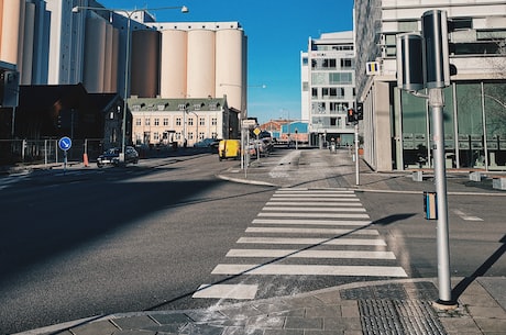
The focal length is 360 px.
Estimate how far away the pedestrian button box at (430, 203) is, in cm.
403.5
